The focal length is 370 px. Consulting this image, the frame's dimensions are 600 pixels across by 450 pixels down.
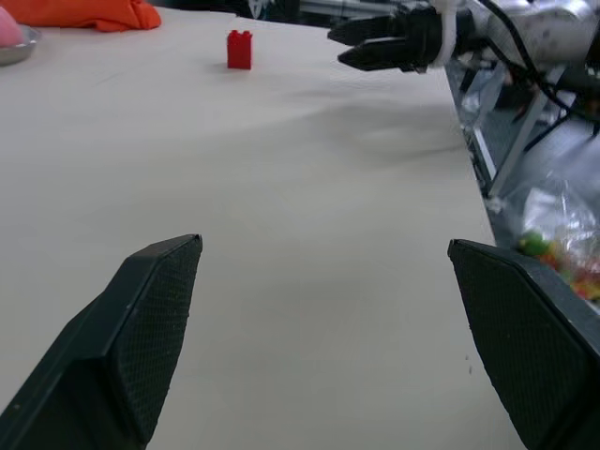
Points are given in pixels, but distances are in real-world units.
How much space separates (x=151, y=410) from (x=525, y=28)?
16.68 inches

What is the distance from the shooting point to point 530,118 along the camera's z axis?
1109mm

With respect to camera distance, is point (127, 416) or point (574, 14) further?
point (574, 14)

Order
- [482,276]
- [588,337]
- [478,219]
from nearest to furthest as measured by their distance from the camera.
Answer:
[588,337] < [482,276] < [478,219]

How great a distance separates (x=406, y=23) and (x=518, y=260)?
360 mm

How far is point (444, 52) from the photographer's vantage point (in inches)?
14.38

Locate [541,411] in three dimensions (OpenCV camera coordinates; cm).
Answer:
(4.2, 3.3, 6.4)

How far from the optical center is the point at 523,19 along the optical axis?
13.39 inches

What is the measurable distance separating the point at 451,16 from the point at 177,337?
39.5 centimetres

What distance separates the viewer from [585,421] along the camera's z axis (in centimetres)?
5.7

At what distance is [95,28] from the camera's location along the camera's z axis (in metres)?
0.608

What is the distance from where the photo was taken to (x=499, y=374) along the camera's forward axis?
76mm

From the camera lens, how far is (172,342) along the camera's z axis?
0.078m

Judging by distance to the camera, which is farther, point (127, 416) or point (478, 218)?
point (478, 218)

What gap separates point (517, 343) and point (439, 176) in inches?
10.08

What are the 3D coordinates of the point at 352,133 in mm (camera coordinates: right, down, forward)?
(51, -89, 353)

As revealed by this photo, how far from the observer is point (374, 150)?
33.1 cm

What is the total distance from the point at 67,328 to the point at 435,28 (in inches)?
15.79

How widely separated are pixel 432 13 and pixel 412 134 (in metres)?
0.120

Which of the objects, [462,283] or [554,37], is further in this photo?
[554,37]

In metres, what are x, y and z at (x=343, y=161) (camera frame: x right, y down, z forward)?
(0.037, -0.054, 0.312)

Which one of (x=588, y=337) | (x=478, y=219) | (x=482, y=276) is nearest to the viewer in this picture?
(x=588, y=337)

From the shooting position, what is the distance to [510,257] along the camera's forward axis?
0.259ft
